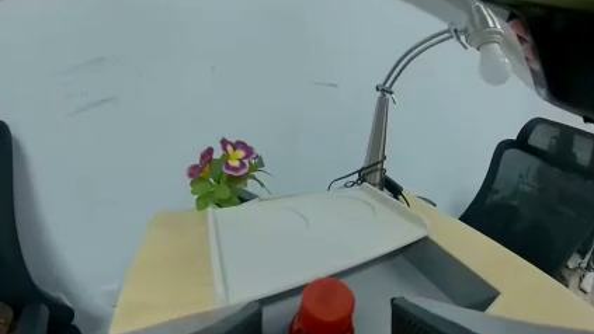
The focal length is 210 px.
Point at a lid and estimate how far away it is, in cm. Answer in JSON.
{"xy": [327, 299], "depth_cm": 11.2}
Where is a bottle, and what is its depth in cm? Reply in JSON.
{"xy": [320, 331], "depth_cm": 10.5}
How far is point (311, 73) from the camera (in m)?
0.56
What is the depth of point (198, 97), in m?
0.45
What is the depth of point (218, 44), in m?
0.42
